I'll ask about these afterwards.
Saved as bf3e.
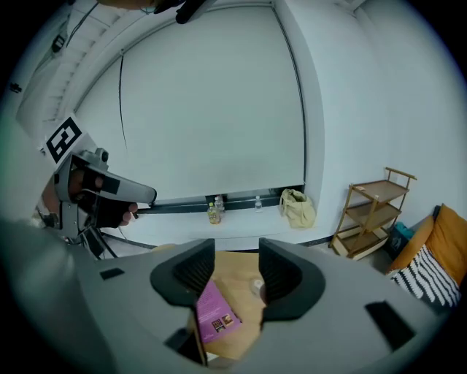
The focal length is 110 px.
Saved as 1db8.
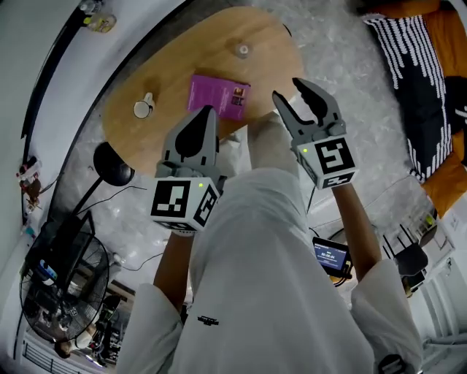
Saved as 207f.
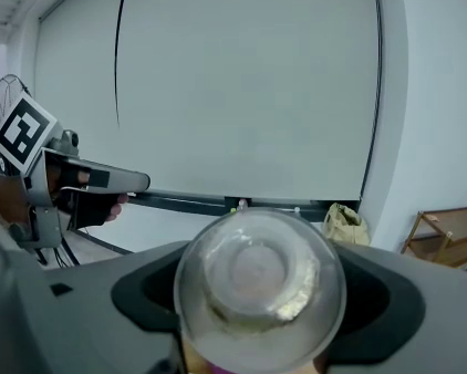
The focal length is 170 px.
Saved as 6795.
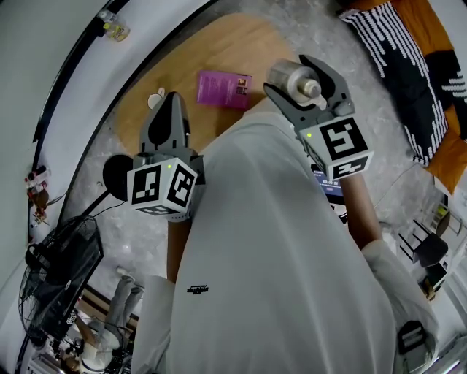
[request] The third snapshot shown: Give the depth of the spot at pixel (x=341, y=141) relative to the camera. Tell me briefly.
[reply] The spot at pixel (x=341, y=141) lies at roughly 83.3 cm from the camera.
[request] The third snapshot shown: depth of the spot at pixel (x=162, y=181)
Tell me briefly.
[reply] The camera sees the spot at pixel (x=162, y=181) at a depth of 118.8 cm.
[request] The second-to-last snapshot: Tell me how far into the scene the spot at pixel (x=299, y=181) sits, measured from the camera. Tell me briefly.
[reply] The spot at pixel (x=299, y=181) is at a depth of 99.2 cm.
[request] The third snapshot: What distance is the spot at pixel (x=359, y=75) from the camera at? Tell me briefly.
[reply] The depth of the spot at pixel (x=359, y=75) is 65.1 cm.
